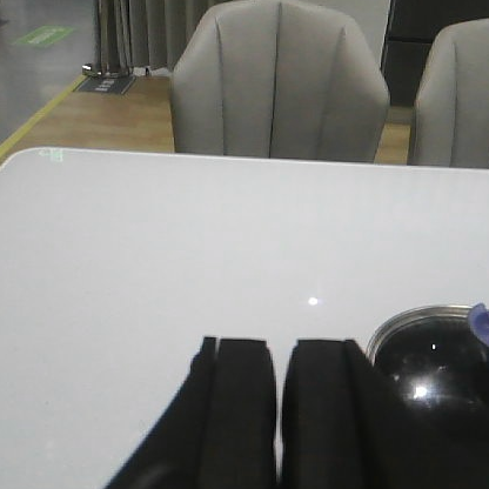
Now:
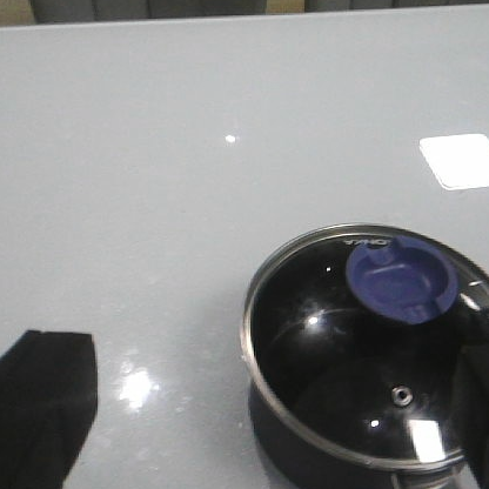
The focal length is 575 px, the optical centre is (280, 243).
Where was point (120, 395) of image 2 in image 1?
hidden
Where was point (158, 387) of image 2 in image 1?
hidden
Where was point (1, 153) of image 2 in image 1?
[156, 240]
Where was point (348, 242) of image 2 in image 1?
[462, 321]
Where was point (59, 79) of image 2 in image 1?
[206, 194]
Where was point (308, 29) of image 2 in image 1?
[418, 180]
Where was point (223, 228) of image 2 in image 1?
[337, 318]
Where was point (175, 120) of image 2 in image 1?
[299, 232]
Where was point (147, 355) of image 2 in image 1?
hidden
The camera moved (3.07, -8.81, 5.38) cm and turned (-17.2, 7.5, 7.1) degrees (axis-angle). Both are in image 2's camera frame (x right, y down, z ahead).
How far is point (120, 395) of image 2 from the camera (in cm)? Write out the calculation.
In image 1: hidden, so can't triangulate
Depth by eye: about 40.6 cm
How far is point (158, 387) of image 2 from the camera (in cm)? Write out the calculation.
In image 1: hidden, so can't triangulate
Depth by eye: about 41.2 cm
